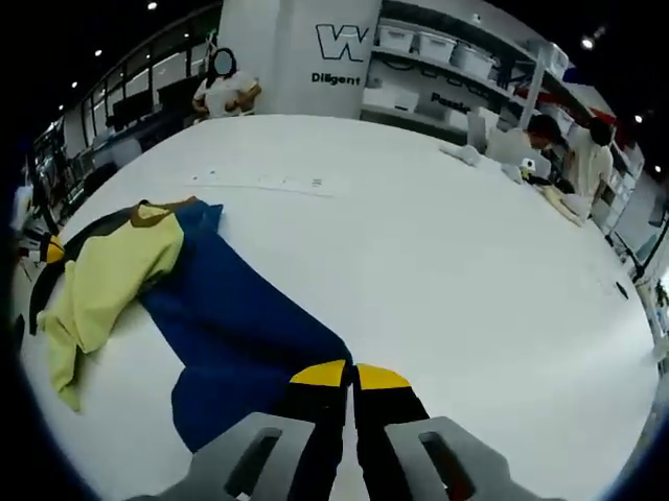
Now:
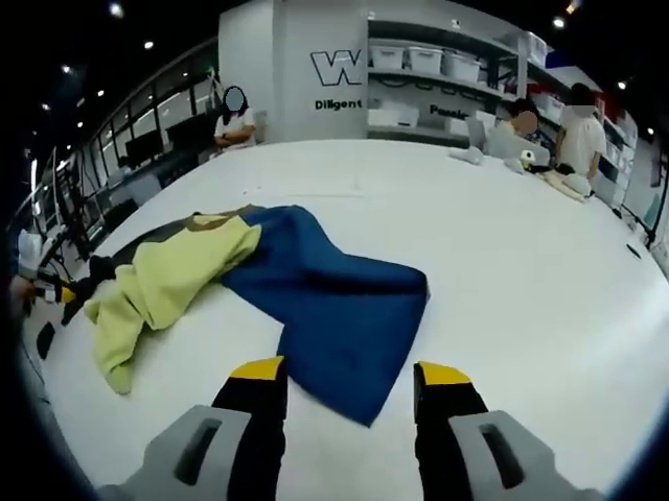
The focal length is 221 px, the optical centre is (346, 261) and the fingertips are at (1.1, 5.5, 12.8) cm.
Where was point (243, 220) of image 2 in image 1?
[176, 220]
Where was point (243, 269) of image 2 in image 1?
[161, 290]
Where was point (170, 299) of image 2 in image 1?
[94, 320]
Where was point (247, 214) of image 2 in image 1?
[182, 212]
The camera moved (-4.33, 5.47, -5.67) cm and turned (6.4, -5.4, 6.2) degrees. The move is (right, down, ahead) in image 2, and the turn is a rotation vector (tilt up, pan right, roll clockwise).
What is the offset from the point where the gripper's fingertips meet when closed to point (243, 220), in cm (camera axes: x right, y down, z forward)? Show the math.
Match in image 1: (176, 220)
Lens distortion: noticeable, but triangulation still works here
Without the rotation = (176, 220) rotated by (-6.4, 5.4, -6.2) degrees = (207, 263)
Shift in y = 263 − 220 = 43 px
Pixels from centre = 263 − 261 = 2 px
Depth = (focal length × move down − pixels from centre × move ahead) / shift = (221 × 5.47 − 2 × (-5.67)) / 43 = (1208.87 − (-11.34)) / 43 = 1220.21 / 43 = 28.4 cm
Right of the camera ≈ -14.7 cm
Down from the camera ≈ -5.8 cm
Offset = (right, down, depth) − fingertips = (-14.7, -5.8, 28.4) − (1.1, 5.5, 12.8) = (-15.8, -11.3, 15.6) cm
Is that point where the fingertips would close? no
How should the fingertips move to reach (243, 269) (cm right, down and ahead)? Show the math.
Match in image 1: (161, 290)
Lens distortion: too large to triangulate
Depth by eye ≈ 21.6 cm
Right of the camera ≈ -11.0 cm
Down from the camera ≈ 0.9 cm
Offset = (right, down, depth) − fingertips = (-11.0, 0.9, 21.6) − (1.1, 5.5, 12.8) = (-12.1, -4.6, 8.8) cm
Is that point where the fingertips would close? no
